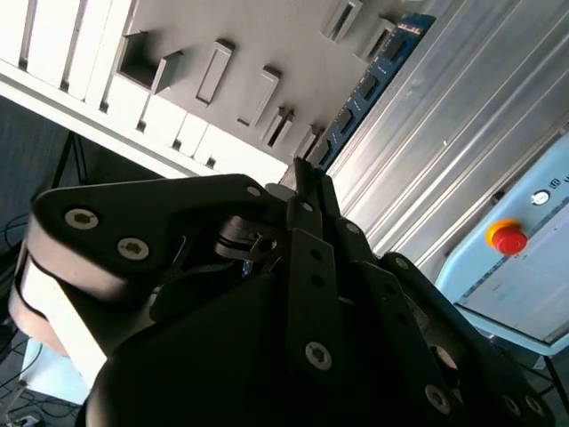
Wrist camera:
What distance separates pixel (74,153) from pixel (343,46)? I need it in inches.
44.6 in

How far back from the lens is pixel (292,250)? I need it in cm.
9.4 cm

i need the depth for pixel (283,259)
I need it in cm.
9.7 cm

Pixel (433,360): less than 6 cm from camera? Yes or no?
no

